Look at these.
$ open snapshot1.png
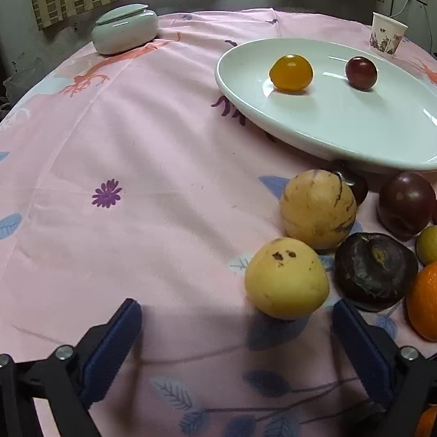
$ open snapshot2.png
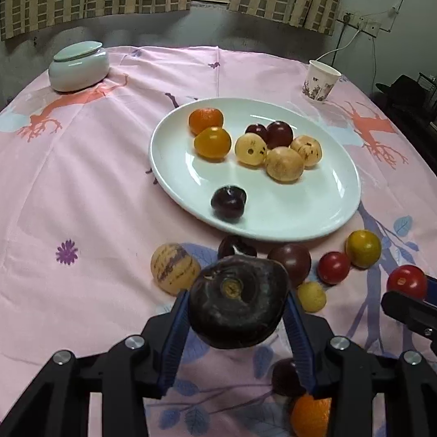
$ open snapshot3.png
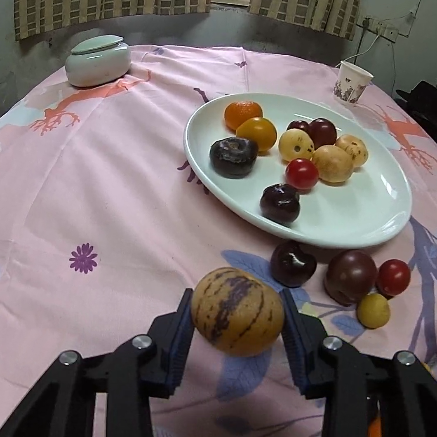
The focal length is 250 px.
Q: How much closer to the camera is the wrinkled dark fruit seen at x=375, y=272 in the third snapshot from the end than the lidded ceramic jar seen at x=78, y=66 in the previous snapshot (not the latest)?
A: 23.2 centimetres
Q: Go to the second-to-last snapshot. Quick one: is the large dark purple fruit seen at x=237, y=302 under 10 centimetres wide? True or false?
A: True
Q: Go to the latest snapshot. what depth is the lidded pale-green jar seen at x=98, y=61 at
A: 33.4 centimetres
